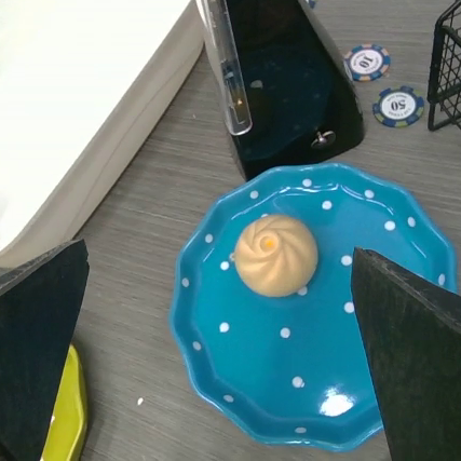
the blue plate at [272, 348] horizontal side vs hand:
right
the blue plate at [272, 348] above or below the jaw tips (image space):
below
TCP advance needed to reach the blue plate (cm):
4.6
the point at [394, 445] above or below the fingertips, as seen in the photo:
below
